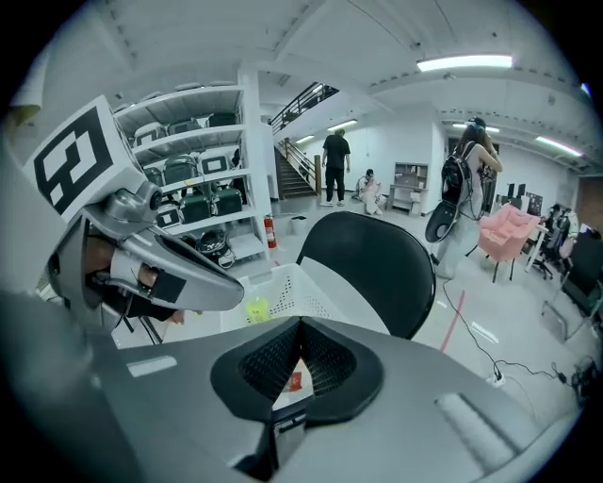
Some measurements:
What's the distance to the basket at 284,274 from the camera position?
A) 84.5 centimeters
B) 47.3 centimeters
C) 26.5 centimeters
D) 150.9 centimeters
B
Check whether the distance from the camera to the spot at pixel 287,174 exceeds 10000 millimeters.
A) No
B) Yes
A
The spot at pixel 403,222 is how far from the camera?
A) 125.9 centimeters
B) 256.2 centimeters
B
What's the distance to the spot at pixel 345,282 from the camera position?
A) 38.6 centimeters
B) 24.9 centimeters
A
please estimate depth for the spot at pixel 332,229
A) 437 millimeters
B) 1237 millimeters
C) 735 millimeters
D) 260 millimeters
A
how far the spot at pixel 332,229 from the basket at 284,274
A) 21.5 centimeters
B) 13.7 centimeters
A
